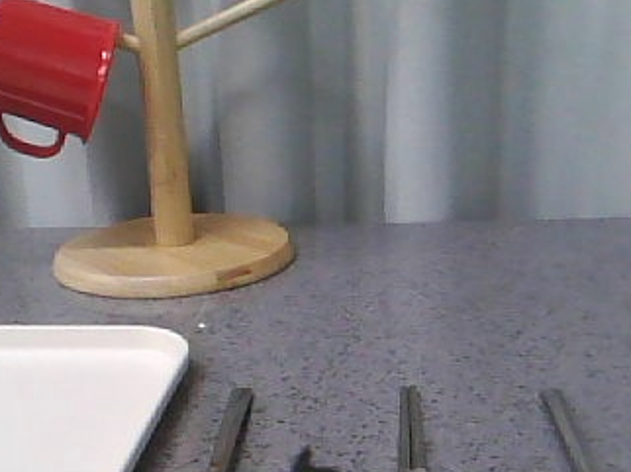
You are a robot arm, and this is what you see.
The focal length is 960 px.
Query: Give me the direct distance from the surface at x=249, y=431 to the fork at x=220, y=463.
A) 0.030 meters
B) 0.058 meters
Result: A) 0.030 meters
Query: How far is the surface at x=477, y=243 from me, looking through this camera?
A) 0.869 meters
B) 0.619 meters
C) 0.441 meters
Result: B) 0.619 meters
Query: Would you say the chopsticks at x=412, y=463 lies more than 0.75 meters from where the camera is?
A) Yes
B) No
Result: B) No
